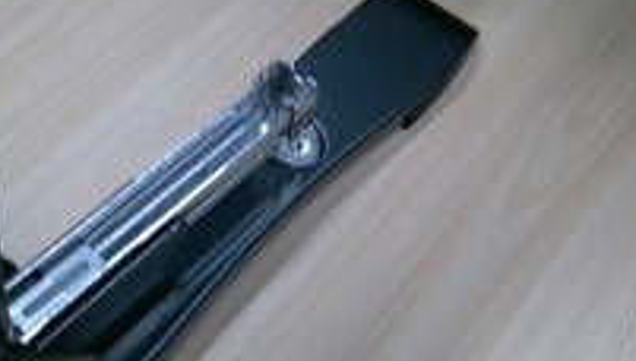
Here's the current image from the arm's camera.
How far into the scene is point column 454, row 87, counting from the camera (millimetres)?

290 millimetres.

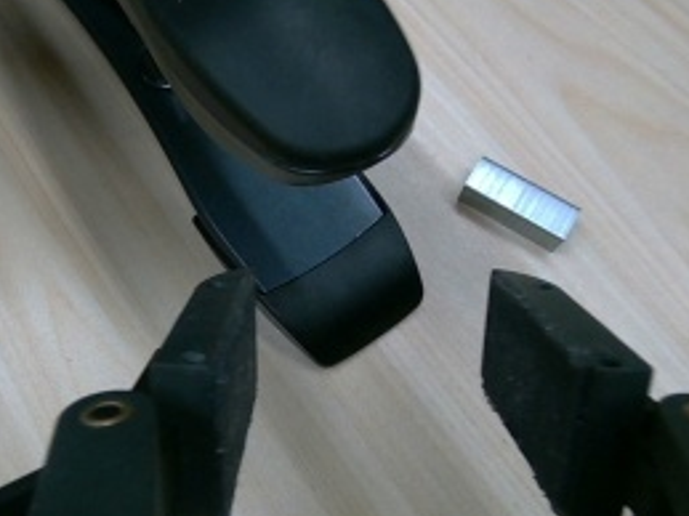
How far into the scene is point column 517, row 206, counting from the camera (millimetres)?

178 millimetres.

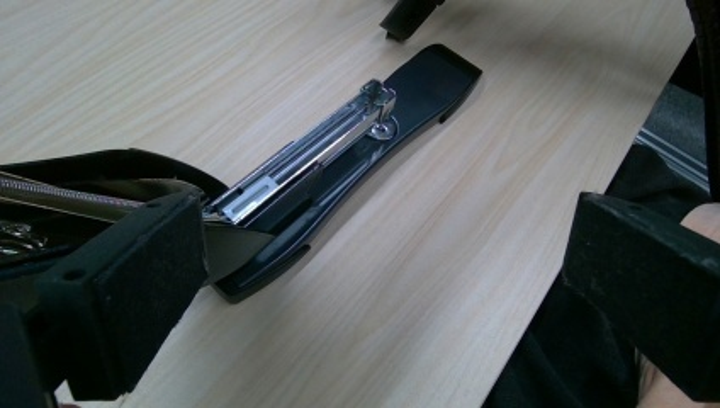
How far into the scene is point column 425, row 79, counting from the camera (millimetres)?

262 millimetres.

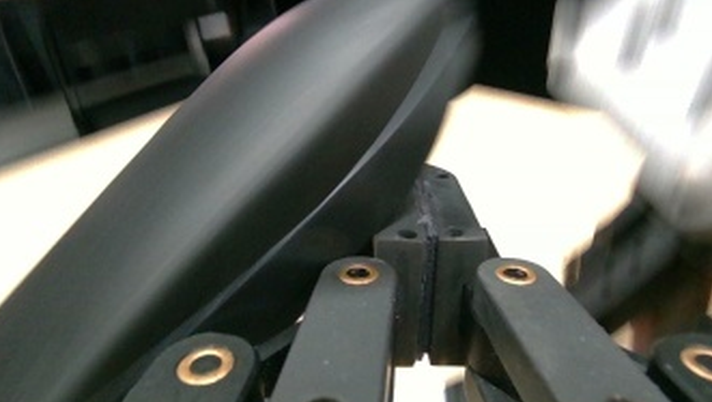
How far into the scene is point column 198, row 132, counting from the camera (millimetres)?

84 millimetres.

